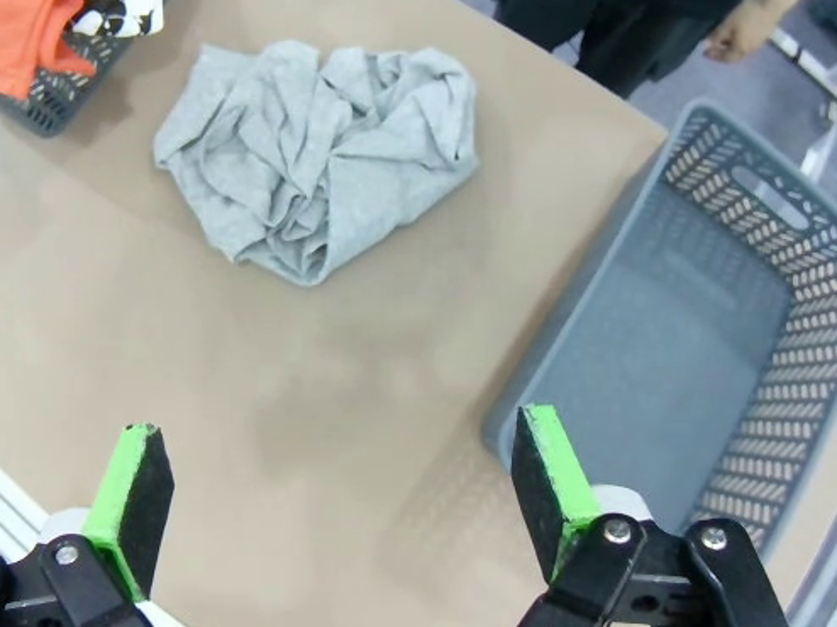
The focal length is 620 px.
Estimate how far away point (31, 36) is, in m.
0.357
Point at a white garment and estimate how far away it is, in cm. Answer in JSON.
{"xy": [122, 4], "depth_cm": 42.0}
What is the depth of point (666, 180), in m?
0.502
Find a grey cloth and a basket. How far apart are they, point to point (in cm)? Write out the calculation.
Grey cloth: at (300, 160), depth: about 46.6 cm
Basket: at (692, 358), depth: about 47.9 cm
Offset in the image plane: about 36.7 cm
Depth offset = 47.9 - 46.6 = 1.3 cm
Total distance = sqrt(offset in the image plane^2 + depth offset^2) = sqrt(36.7^2 + 1.3^2) = 36.7 cm
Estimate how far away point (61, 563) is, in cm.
8.5
